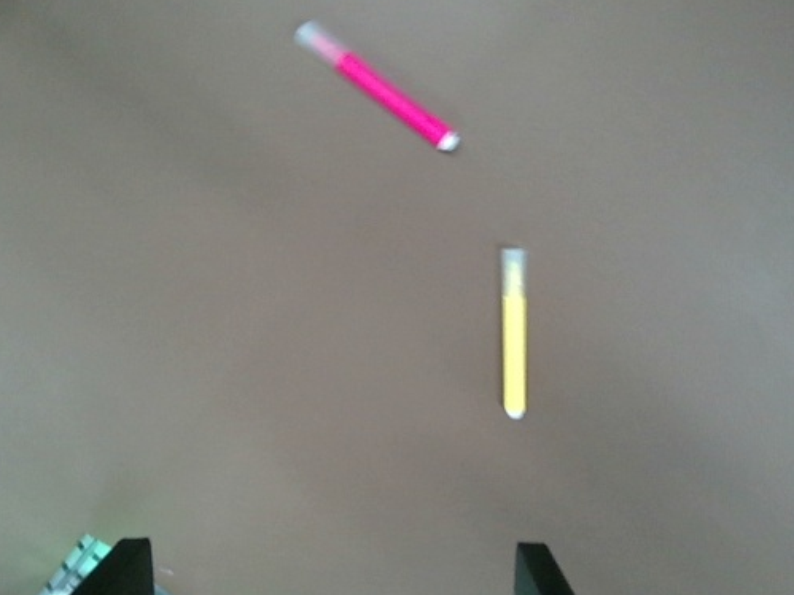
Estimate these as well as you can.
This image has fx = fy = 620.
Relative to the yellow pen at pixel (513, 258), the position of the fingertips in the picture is lower.
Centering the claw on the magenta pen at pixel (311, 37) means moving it 0.036 meters left and 0.236 meters up.
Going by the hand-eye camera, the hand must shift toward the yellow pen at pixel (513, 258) up.
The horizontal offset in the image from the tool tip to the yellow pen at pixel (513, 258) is 0.110 meters right.
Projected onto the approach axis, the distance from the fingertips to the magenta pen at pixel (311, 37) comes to 0.298 meters.
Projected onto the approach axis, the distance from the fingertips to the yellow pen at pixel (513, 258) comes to 0.297 meters.
